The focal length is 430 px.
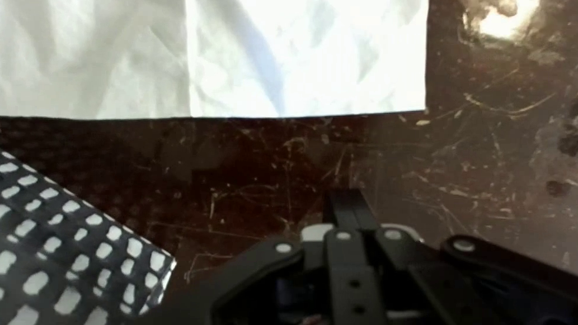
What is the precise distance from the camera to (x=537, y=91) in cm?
19.8

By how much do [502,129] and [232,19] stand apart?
12.9cm

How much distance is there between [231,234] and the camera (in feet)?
0.625

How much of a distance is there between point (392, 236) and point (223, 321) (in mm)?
57

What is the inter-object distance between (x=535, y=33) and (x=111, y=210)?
0.654 ft

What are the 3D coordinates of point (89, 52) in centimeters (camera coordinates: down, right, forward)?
(-4.3, -7.8, 16.7)

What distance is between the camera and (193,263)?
19.0 cm

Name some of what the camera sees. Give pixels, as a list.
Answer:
- black-and-white patterned box (19, 251)

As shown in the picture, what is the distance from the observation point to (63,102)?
0.551ft

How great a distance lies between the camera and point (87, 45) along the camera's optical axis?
0.545 ft

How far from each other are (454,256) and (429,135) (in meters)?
0.087

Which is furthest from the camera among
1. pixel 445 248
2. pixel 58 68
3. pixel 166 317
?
pixel 58 68

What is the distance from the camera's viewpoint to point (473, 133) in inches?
7.77

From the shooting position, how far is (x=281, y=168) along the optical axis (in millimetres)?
189

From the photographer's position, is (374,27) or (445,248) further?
(374,27)

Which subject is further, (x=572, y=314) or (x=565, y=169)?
(x=565, y=169)

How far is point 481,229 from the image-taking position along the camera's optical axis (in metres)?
0.205

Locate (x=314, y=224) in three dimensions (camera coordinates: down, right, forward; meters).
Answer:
(0.028, 0.011, 0.194)
